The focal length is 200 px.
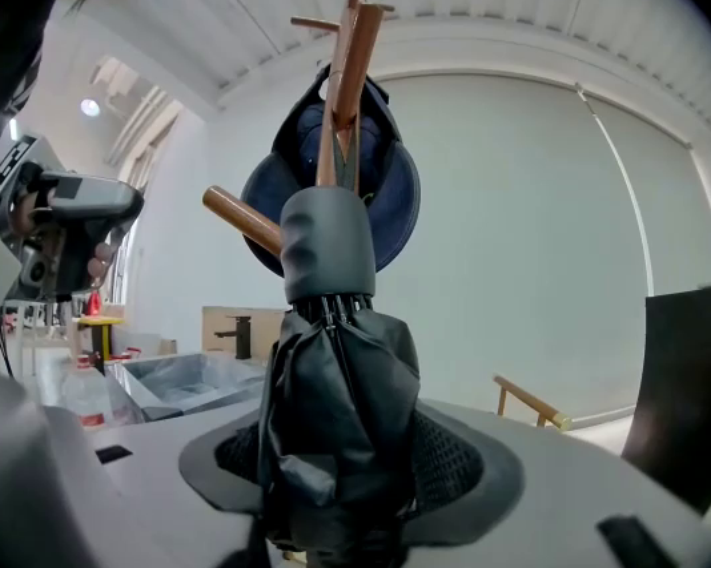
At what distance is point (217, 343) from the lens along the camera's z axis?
83.9 cm

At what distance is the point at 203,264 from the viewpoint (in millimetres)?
1023

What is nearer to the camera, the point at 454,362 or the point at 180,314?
the point at 454,362

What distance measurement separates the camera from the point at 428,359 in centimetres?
82.2

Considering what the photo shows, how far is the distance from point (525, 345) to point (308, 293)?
102.1 centimetres

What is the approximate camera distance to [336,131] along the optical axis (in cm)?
13.9

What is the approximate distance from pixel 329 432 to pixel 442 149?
1.257 metres

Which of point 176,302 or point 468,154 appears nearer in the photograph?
point 468,154

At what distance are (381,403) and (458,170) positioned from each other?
114.9cm

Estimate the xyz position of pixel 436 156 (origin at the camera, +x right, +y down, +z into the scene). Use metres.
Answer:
(0.426, -0.677, 0.936)

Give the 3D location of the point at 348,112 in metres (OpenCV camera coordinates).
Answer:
(-0.005, -0.138, 0.135)

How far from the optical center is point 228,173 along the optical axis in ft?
3.569

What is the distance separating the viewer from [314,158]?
0.187 meters

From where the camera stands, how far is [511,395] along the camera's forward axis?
1.649ft

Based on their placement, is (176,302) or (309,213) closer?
(309,213)

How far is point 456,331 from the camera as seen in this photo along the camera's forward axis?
80.8 centimetres

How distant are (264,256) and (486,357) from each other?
0.945 m

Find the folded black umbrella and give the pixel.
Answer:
(336, 383)
